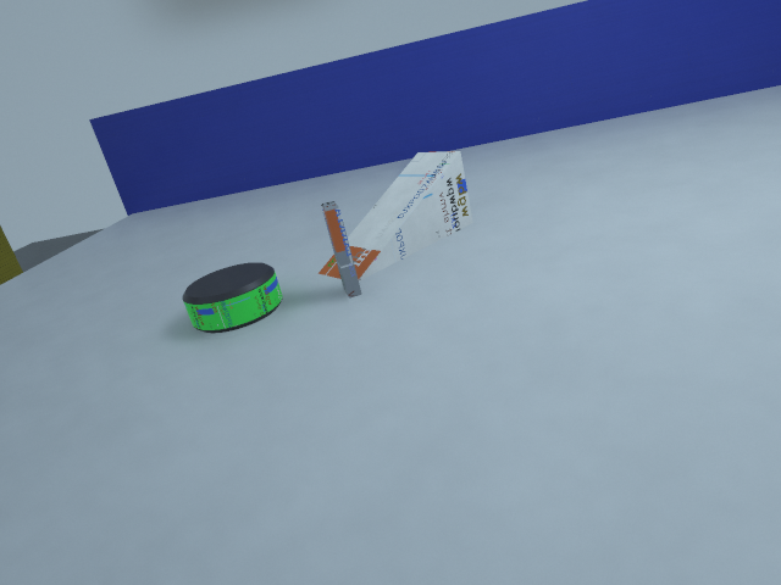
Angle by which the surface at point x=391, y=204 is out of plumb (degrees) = 65
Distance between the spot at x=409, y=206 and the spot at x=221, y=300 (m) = 0.211
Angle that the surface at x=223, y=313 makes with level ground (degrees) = 90
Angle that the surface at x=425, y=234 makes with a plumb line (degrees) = 0
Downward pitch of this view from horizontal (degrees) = 22
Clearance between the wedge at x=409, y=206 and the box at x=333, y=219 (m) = 0.004
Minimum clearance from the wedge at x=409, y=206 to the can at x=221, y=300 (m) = 0.052
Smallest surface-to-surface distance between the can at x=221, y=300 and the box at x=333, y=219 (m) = 0.057
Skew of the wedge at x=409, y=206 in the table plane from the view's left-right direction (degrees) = 41
